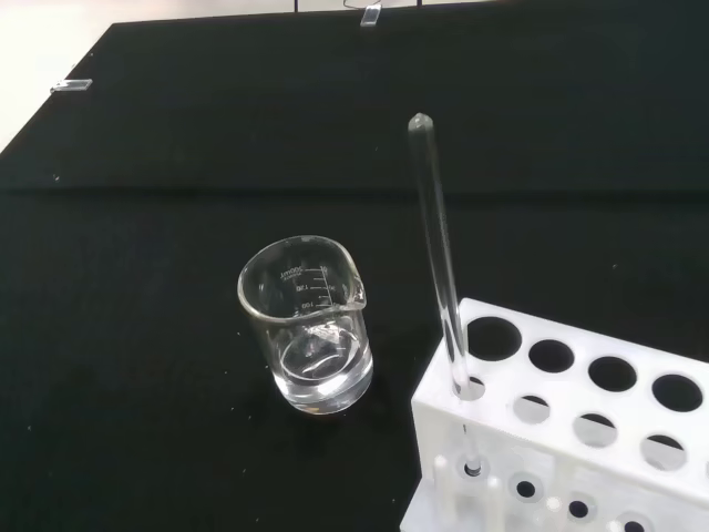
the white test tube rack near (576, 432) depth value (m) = 0.304
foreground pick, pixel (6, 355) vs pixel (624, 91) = pixel (6, 355)
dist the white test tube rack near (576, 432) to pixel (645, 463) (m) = 0.030
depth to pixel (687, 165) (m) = 0.541
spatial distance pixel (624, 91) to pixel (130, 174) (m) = 0.463
